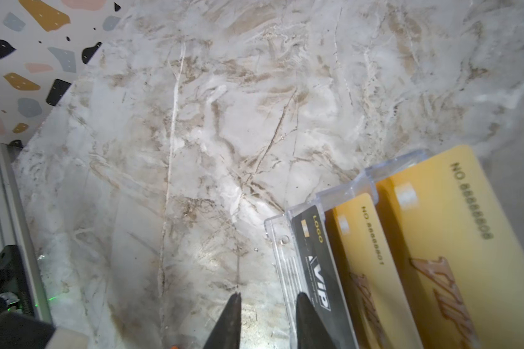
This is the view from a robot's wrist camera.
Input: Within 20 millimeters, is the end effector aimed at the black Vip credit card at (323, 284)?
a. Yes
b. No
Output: b.
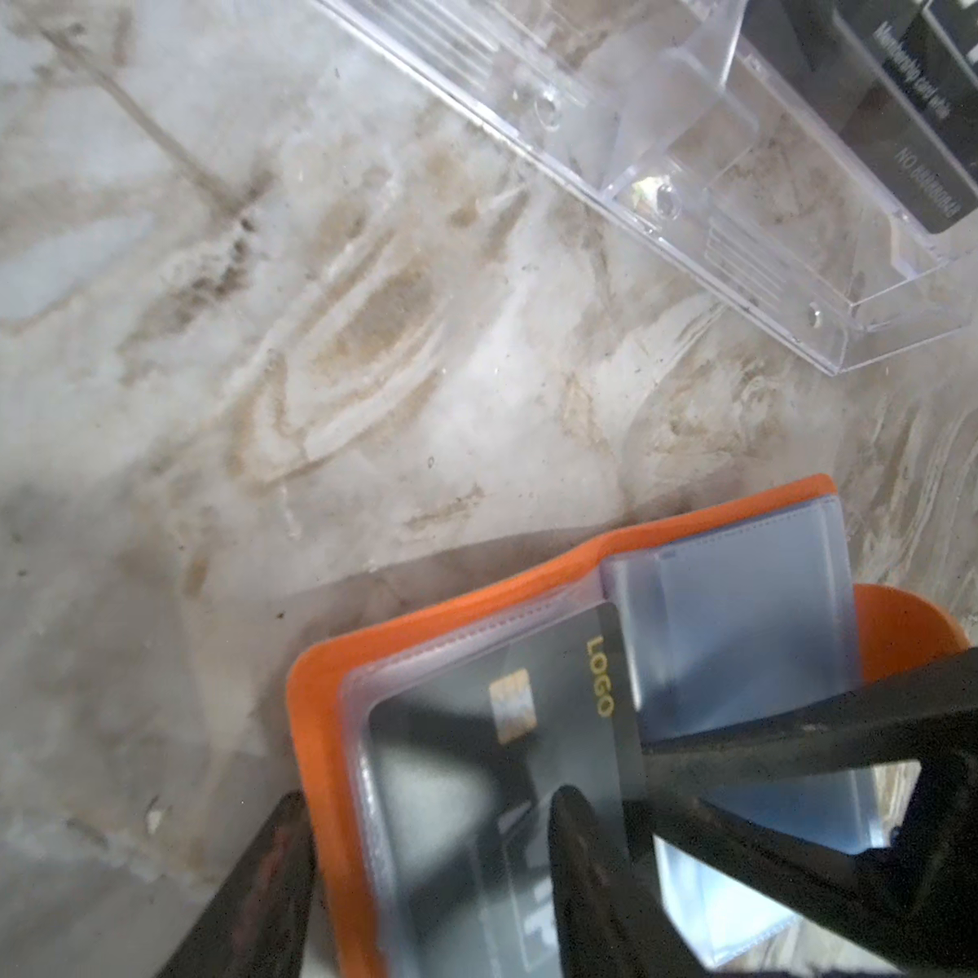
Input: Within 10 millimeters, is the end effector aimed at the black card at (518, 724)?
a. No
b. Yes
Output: a.
